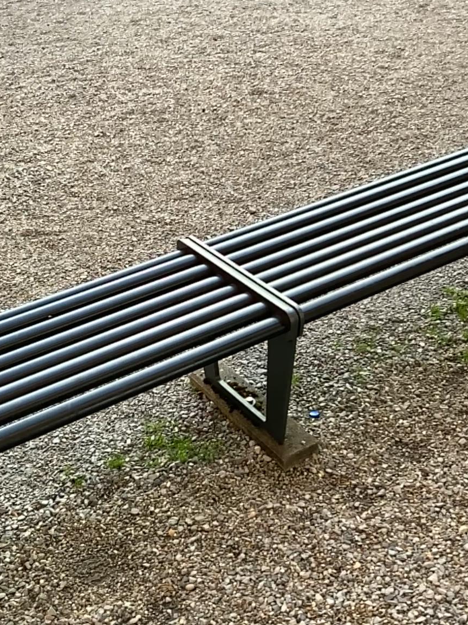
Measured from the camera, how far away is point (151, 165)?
4.26 m

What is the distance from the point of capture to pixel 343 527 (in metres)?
2.11

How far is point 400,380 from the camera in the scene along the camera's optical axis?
2631 mm

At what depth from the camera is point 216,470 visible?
2334 mm

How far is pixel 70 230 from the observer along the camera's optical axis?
12.2ft

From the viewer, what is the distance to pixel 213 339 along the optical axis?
2.06 meters

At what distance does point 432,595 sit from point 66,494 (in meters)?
0.97

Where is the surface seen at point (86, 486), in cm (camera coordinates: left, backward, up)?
(40, -230, -47)

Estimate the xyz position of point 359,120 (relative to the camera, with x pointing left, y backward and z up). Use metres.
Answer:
(-0.67, -4.59, 1.02)

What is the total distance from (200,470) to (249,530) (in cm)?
27

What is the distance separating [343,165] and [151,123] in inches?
46.7

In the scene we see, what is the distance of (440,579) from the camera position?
1.94 meters

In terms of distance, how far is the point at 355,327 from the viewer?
2.89 m

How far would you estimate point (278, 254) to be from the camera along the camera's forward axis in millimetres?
2338

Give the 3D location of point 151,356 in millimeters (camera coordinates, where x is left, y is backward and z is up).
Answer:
(189, -1976, -101)
